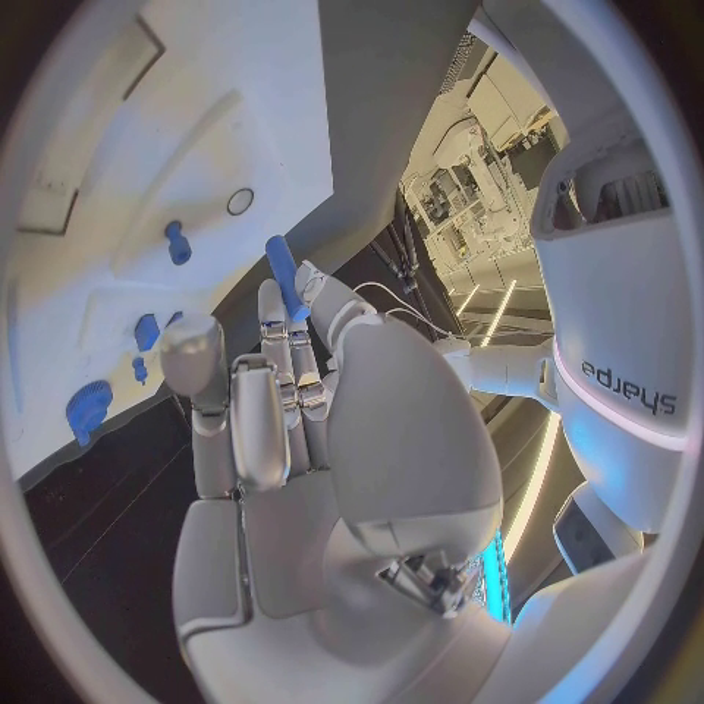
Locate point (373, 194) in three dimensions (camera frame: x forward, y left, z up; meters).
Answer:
(0.293, -0.049, 0.216)

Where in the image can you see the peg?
(285, 280)

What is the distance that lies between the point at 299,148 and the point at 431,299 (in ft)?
4.741

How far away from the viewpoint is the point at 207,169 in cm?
7.6

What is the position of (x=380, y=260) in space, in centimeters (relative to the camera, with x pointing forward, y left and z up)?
(66.8, -12.9, 26.3)

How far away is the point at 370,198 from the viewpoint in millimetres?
303

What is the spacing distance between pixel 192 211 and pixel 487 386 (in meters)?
0.527

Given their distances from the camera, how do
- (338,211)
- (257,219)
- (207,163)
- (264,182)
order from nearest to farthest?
(207,163) < (264,182) < (257,219) < (338,211)

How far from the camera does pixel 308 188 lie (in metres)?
0.169

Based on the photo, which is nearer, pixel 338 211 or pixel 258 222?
pixel 258 222

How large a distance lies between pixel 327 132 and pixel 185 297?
0.173 metres

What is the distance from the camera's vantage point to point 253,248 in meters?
0.187

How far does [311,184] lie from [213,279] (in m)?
0.126

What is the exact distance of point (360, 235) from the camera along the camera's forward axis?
47.1cm

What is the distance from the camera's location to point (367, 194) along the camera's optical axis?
0.278 m

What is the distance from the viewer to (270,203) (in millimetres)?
147

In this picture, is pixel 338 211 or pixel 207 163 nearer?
pixel 207 163

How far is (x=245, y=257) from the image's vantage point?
0.190 metres
